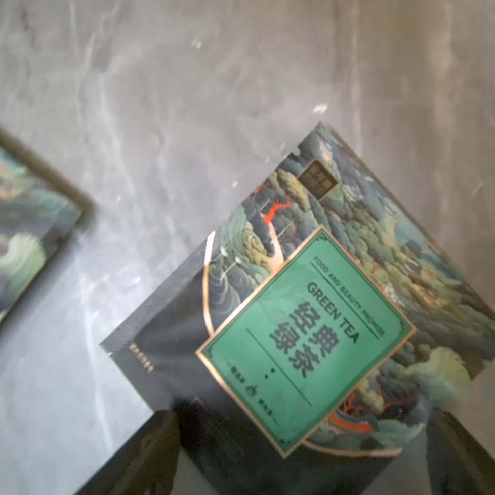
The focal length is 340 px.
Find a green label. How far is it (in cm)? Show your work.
Location: (312, 331)
Edge pixels: (240, 403), (368, 278)
Span in the image = sqrt((368 - 240)^2 + (403 - 278)^2) = 179 px
Real span ≈ 5.1 cm
Distance from the camera = focal length * real span / span in the image = 340 * 5.1 / 179 = 9.7 cm
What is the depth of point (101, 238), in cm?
10.7
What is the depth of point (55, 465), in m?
0.098
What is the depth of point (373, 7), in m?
0.118
